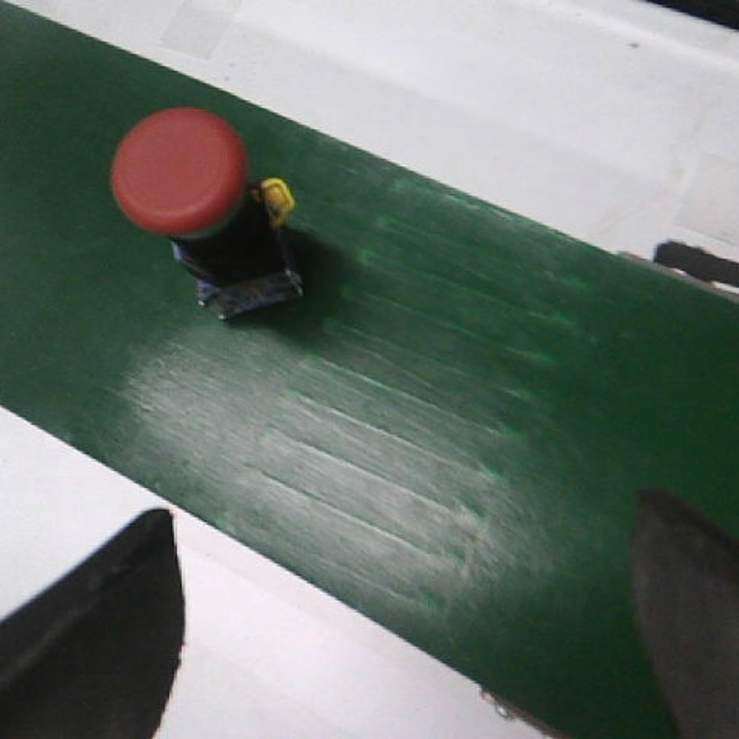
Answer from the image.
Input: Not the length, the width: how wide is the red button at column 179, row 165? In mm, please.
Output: Approx. 35 mm.
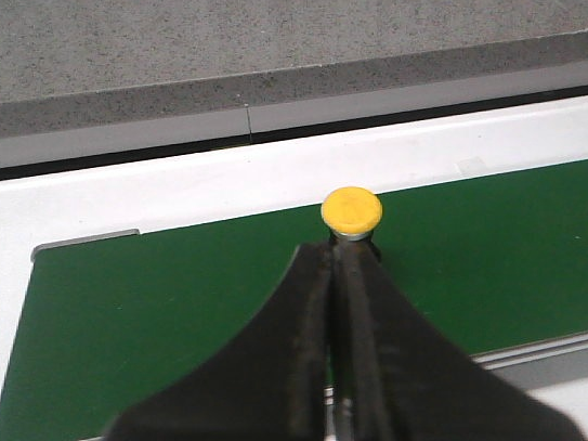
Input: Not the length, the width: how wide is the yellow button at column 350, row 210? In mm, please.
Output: Approx. 35 mm.
